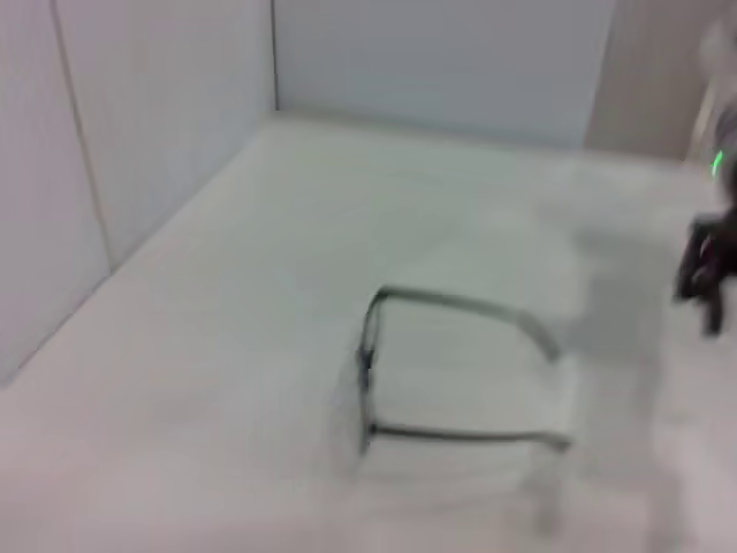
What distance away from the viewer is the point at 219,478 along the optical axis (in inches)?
17.47

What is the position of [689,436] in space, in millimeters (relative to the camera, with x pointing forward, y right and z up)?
(473, 219, -104)

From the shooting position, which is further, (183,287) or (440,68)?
(440,68)

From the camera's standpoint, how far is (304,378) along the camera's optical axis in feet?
1.678

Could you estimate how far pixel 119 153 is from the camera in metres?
0.574

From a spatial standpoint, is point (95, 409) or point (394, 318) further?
point (394, 318)

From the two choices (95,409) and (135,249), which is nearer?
(95,409)

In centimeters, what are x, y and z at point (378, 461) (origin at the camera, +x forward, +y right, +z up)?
(45.4, 1.1, -11.7)

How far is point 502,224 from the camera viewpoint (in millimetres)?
678

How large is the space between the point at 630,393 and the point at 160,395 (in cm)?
33.3

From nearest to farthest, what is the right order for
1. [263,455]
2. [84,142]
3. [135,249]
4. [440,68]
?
[263,455] → [84,142] → [135,249] → [440,68]

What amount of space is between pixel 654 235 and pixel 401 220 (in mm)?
238

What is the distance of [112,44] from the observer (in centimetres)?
53.9

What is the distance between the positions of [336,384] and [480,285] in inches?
6.63

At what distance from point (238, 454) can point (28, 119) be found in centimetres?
26.1

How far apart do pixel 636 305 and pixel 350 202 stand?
28.5 centimetres

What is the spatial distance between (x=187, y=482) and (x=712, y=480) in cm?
32.9

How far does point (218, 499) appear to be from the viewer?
43.1 cm

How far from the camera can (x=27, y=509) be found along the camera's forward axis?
16.73 inches

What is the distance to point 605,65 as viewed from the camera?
0.801m

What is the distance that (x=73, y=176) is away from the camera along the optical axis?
0.522 m

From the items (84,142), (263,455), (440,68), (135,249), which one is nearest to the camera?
(263,455)

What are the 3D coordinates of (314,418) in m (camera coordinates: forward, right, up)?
(0.482, -0.032, -0.095)
